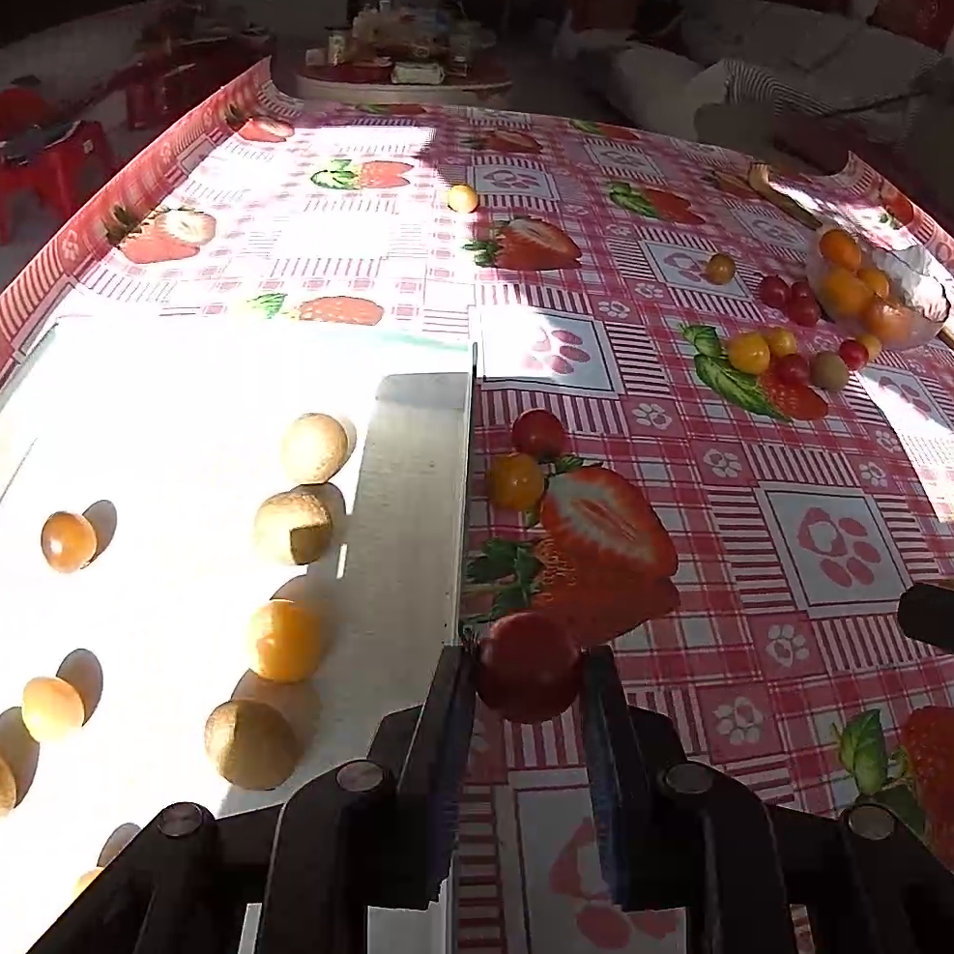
Given the yellow tomato at (749, 354) and the kiwi at (292, 524), return the one closer to the camera. Answer in JSON.
Answer:
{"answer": "kiwi"}
Let me know the depth of the red cherry tomato at (529, 680). (in cm) Answer in JSON.
Answer:
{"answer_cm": 11.3}
What gripper opening do I need for the red cherry tomato at (529, 680)? (in cm) Answer in JSON.
Answer:
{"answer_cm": 1.9}
